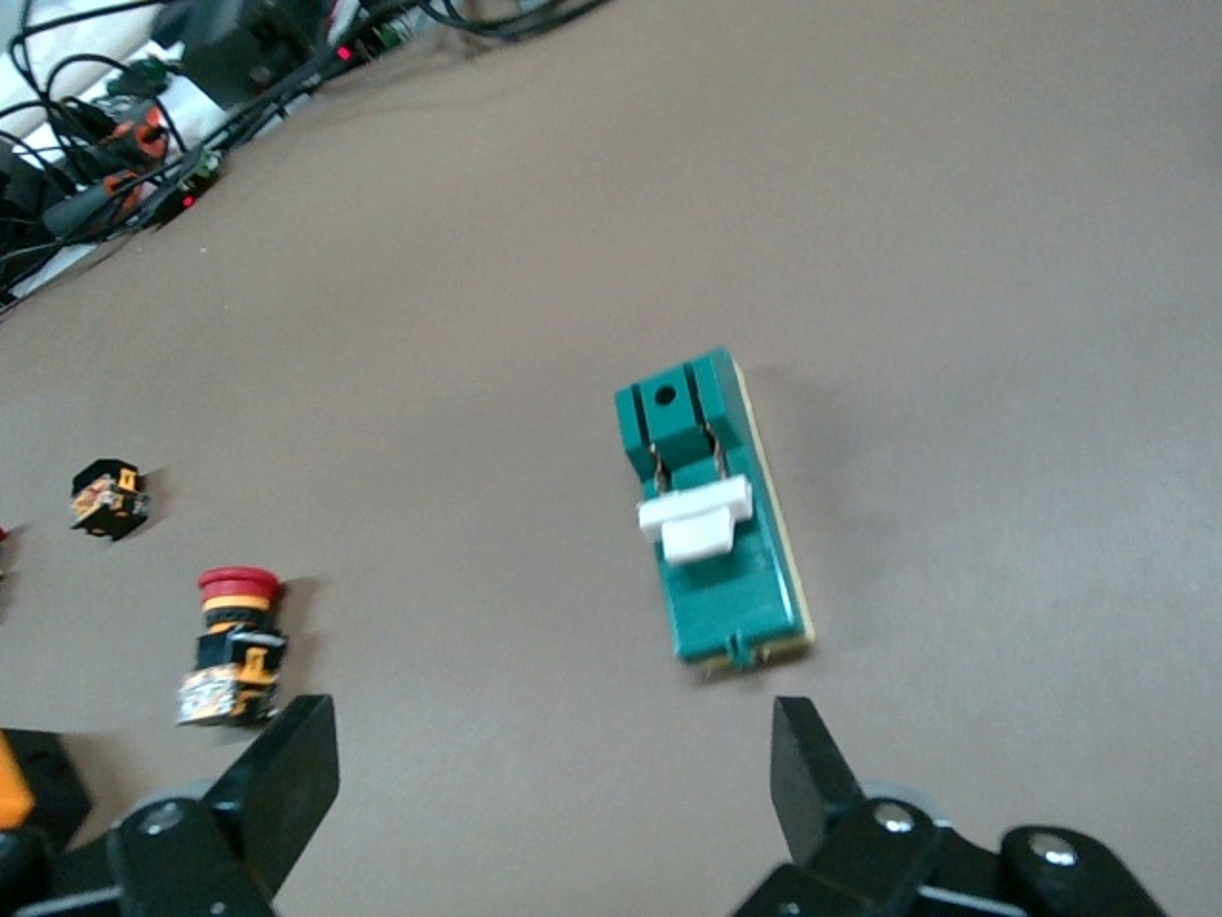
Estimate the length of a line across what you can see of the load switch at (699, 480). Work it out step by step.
Physical size ≈ 10.9 cm
Edges: (667, 369), (752, 665)
Size in pixels = sqrt((752 - 667)^2 + (665 - 369)^2) = 308 px
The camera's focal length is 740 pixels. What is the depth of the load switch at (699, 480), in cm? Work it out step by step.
Distance from the camera = focal length * physical size / size in pixels = 740 * 10.9 / 308 = 26.2 cm
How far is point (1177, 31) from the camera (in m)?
0.288
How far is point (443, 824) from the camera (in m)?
0.297
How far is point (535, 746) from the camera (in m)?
0.292
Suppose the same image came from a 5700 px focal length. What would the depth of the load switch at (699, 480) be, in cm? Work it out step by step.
Distance from the camera = focal length * physical size / size in pixels = 5700 * 10.9 / 308 = 201.7 cm
